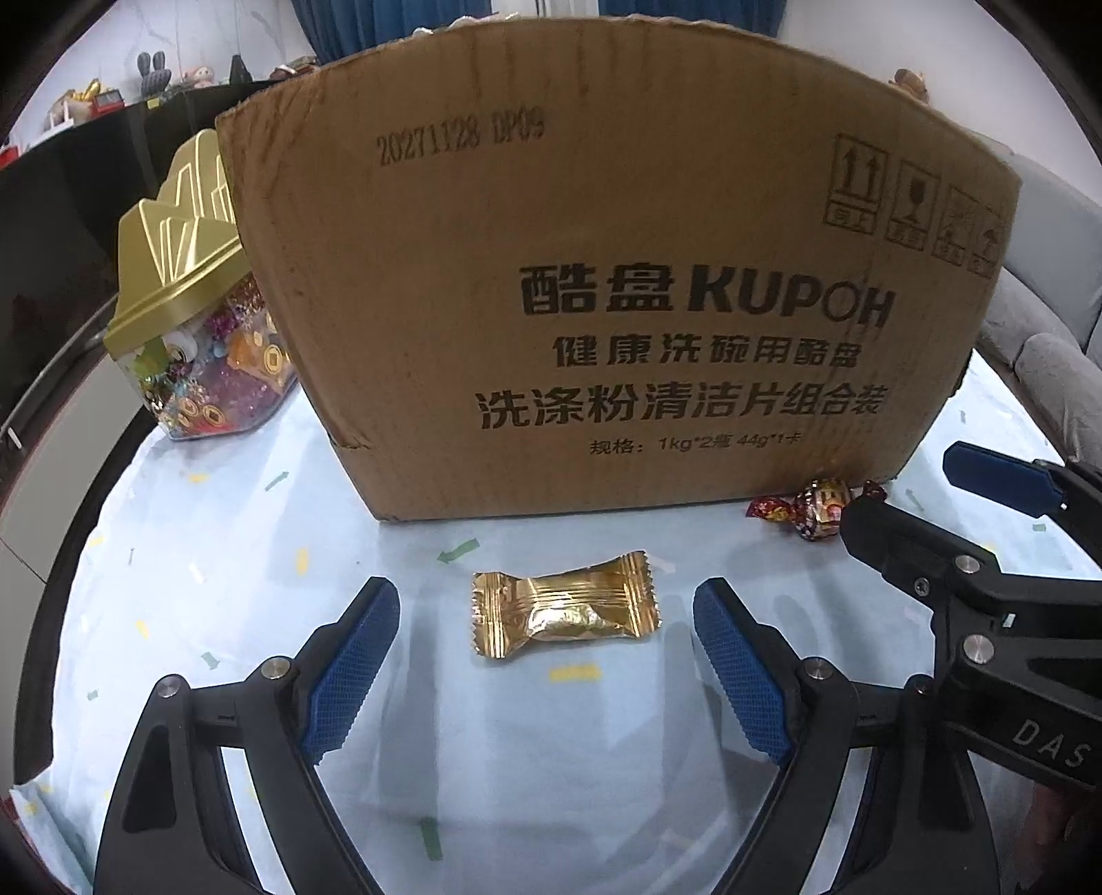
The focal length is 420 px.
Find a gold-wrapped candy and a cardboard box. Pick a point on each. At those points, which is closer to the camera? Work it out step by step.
Gold-wrapped candy: pixel (610, 597), depth: about 12.8 cm
Cardboard box: pixel (560, 265), depth: about 8.3 cm
Compare the depths: 8.3 < 12.8
Closer: cardboard box
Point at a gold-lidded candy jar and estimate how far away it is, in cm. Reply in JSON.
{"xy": [193, 337], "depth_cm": 16.1}
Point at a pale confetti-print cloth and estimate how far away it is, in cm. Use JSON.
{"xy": [594, 769], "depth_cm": 9.8}
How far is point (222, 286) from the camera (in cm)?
15.7
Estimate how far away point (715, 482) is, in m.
0.141
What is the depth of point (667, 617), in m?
0.128
